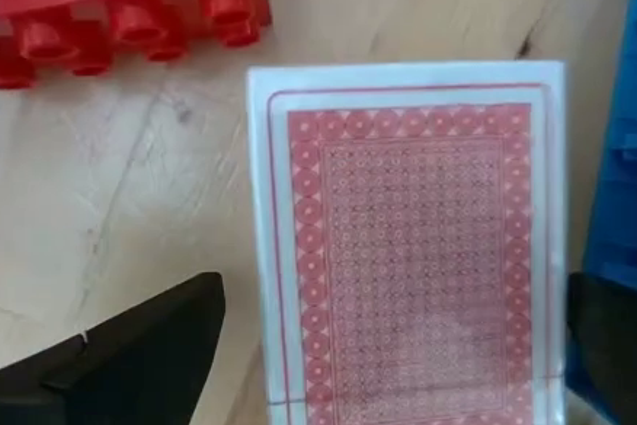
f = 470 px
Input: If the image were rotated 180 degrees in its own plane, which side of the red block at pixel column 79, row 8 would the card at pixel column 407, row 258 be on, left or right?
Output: Left.
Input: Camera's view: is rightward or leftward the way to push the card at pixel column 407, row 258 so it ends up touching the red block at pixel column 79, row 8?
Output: Leftward.
